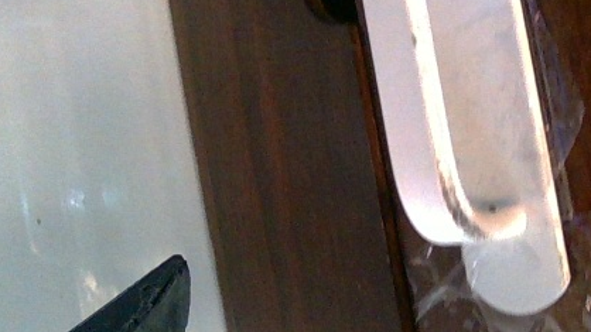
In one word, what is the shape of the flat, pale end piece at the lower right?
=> Round
Along the approach axis, how far is the spot @ 586,67 ahead of the jaws (inches)?
=> 1.9 in
lateral delta fingertips to the spot @ 586,67
Answer in inches.
=> 1.6 in right
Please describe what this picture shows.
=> The picture is a blurry, tilted close-up of a dark brown surface between a smooth, pale panel on the left and a long, whitish object with rounded corners on the right, with a black gripper part at the bottom left.
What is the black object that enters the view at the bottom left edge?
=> Likely a gripper finger
